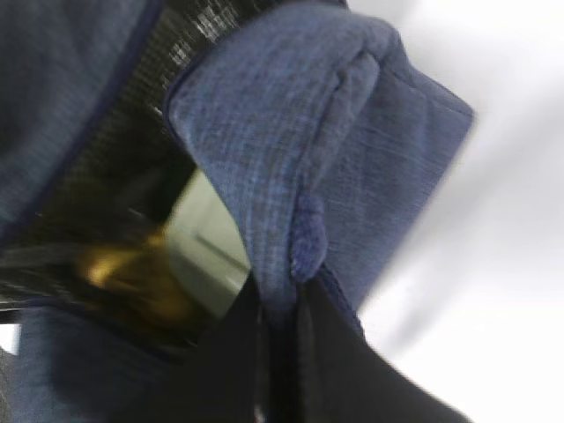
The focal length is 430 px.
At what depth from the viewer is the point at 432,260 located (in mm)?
277

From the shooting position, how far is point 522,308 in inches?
10.21

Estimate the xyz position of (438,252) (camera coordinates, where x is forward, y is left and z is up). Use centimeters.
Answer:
(27.6, -9.8, -3.6)

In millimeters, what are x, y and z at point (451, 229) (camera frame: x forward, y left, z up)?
(275, -106, -22)

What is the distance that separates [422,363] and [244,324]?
22.4cm

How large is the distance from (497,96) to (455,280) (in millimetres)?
120

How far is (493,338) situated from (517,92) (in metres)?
0.153

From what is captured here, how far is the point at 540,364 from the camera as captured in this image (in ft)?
0.833

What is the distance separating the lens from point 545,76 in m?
0.270

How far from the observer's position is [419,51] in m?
0.296

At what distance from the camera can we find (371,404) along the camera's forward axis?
60mm

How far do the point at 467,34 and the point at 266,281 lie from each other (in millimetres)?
257

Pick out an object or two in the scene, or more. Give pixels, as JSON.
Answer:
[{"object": "pear", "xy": [124, 264]}]

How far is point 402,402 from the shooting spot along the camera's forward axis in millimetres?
61

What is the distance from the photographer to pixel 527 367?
0.256m
